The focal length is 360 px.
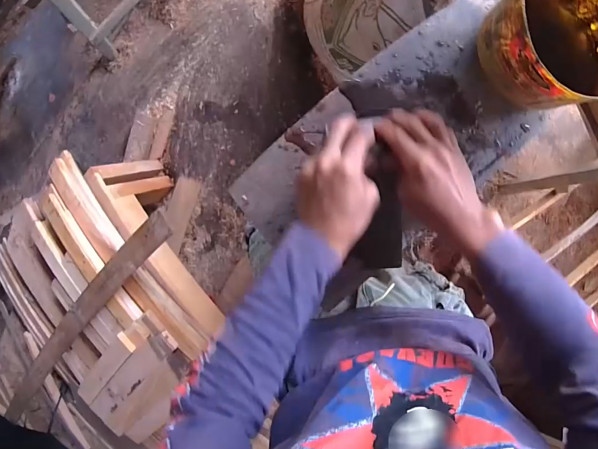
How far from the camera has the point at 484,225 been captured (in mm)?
324

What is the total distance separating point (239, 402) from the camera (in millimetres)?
315

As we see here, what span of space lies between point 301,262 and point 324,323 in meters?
0.193

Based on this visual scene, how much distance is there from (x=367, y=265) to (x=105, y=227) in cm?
77.6

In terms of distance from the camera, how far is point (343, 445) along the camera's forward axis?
0.257 m

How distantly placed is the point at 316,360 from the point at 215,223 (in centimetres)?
101.8

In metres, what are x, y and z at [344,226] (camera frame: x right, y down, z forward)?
(0.045, 0.002, 0.351)

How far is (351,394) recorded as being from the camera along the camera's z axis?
0.314 m

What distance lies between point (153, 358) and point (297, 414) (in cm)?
50.0

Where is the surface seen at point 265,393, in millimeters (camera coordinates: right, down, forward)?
(-43, 171, 338)

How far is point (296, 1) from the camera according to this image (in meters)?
1.149

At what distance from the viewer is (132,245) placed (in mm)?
801

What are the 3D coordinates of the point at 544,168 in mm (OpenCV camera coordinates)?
(959, -237, 1160)

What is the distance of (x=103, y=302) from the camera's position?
0.845 meters

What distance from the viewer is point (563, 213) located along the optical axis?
1.190 meters

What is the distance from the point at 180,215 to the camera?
137.2 cm

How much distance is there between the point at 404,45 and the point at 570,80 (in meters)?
0.231

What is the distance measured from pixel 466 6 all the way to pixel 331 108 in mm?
241
